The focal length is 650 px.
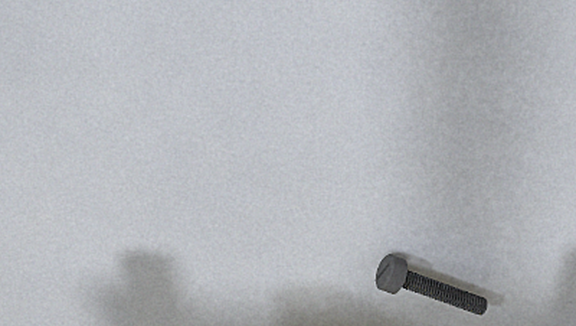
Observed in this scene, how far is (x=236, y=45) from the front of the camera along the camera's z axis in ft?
0.36

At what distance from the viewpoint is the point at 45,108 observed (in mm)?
120

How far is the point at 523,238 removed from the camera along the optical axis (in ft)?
0.43

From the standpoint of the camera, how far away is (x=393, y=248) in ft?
0.45

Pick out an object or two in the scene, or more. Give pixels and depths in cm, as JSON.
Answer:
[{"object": "bolt", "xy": [399, 276], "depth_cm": 13.2}]

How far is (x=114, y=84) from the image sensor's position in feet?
0.38
